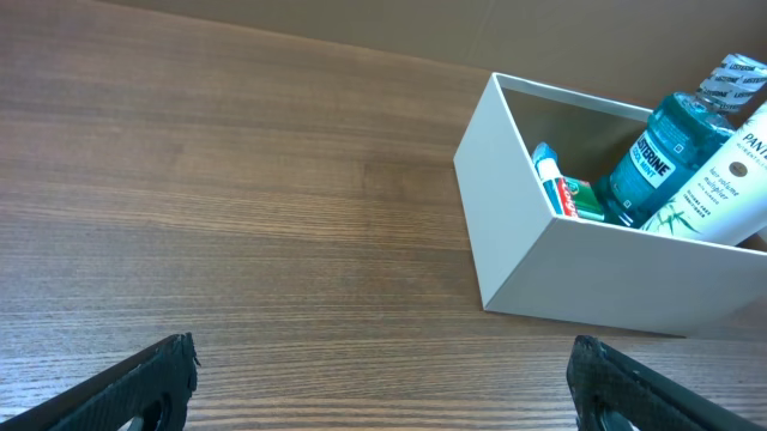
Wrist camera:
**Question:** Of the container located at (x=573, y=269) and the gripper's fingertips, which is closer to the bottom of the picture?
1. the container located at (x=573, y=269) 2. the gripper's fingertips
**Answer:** 2

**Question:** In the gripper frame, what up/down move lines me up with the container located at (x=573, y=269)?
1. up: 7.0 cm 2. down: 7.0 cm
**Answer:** 2

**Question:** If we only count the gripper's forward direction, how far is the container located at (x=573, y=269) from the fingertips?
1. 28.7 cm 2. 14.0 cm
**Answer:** 2

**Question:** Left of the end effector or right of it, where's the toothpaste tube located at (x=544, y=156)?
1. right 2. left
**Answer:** 1

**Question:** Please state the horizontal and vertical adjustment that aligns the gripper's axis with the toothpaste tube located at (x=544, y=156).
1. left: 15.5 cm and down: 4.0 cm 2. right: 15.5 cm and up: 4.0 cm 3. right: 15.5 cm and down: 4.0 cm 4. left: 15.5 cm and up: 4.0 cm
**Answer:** 3

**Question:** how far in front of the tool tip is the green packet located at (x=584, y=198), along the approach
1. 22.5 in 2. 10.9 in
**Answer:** 2

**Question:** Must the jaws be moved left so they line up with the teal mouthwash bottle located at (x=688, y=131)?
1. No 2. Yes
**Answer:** 1

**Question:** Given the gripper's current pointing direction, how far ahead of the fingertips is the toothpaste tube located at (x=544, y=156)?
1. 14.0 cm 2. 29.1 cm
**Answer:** 2

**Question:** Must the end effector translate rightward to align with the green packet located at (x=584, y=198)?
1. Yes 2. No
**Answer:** 1

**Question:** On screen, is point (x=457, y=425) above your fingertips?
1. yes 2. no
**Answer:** 2

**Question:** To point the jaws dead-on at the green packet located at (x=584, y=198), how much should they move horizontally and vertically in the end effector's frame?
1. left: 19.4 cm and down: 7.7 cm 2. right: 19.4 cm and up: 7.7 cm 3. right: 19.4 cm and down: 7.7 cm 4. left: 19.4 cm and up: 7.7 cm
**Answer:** 3

